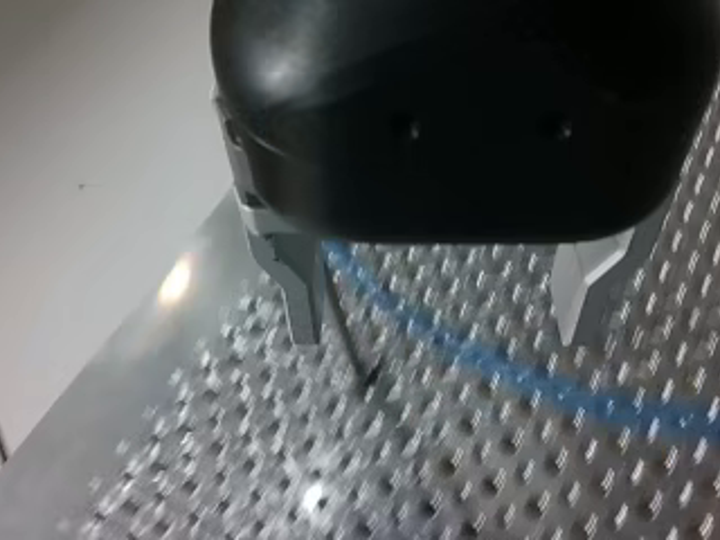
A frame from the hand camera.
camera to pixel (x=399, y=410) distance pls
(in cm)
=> 31.3 centimetres
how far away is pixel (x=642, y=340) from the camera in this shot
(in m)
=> 0.314 metres
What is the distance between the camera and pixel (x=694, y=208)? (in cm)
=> 35.0 centimetres
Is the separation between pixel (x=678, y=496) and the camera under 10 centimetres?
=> No
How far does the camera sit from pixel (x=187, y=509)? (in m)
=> 0.305 metres
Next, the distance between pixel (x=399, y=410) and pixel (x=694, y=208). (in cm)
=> 18.7 centimetres
